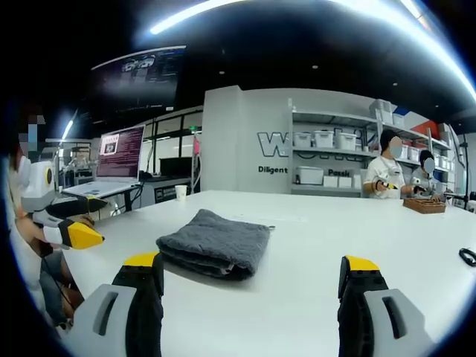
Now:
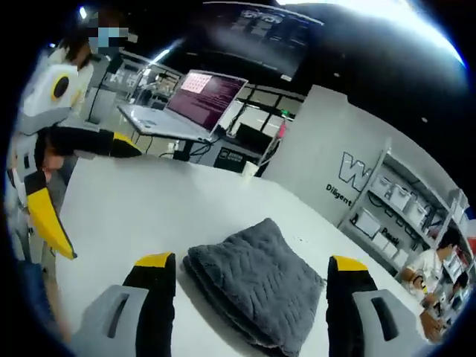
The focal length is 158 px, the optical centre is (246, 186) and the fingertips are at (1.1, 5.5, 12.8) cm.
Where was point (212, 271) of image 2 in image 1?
[171, 243]
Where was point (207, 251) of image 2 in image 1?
[165, 236]
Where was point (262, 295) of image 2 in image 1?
[206, 241]
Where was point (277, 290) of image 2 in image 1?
[217, 237]
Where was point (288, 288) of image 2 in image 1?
[228, 236]
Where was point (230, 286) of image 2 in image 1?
[183, 244]
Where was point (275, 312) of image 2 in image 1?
[217, 245]
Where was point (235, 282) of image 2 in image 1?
[185, 241]
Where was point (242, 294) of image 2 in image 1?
[191, 244]
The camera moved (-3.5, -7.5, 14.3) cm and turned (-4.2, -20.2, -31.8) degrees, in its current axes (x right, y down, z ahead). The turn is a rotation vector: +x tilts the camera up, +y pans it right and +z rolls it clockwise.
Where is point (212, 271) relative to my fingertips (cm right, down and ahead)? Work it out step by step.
In image 1: (171, 243)
Lens distortion: too large to triangulate
Depth by eye ~ 15.9 cm
Right of the camera ~ -3.9 cm
Down from the camera ~ 9.8 cm
From the fingertips = (right, down, depth) - fingertips = (-3.9, 9.8, 15.9) - (1.1, 5.5, 12.8) = (-5.0, 4.3, 3.1) cm
If I closed now, would that point be between the fingertips? no
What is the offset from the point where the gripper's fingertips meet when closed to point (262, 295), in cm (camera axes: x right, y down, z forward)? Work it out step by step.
In image 1: (206, 241)
Lens distortion: too large to triangulate
Depth by eye ~ 15.5 cm
Right of the camera ~ 1.8 cm
Down from the camera ~ 13.1 cm
From the fingertips = (right, down, depth) - fingertips = (1.8, 13.1, 15.5) - (1.1, 5.5, 12.8) = (0.7, 7.6, 2.7) cm
If I closed now, would that point be between the fingertips? no
